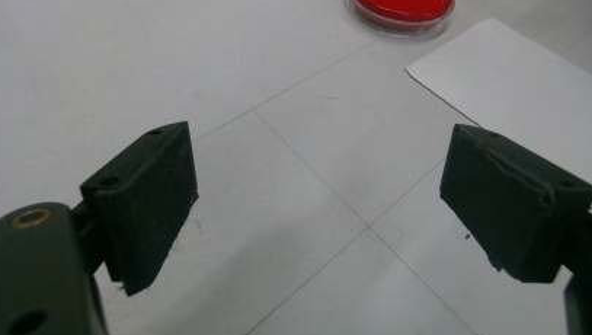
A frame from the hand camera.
Query: How much distance separates the camera from the spot at (x=409, y=125)?
Result: 7.2 inches.
Query: Taking depth into account, what's the distance between the spot at (x=309, y=88) and the spot at (x=530, y=252)?
Result: 5.9 inches.
Query: Tell me how far into the scene the spot at (x=90, y=76) sits, measured from the camera.
Result: 7.5 inches.
Query: Please tell me the depth of the spot at (x=474, y=155) as seen from the camera.
Result: 3.3 inches.
Query: how far is it the spot at (x=278, y=139) to the spot at (x=90, y=76)
Result: 4.8 inches.
Query: Could you estimate how far the spot at (x=309, y=88) is from the camera?
Result: 7.7 inches.
Query: Quick one: depth of the spot at (x=530, y=252)?
Result: 2.7 inches.
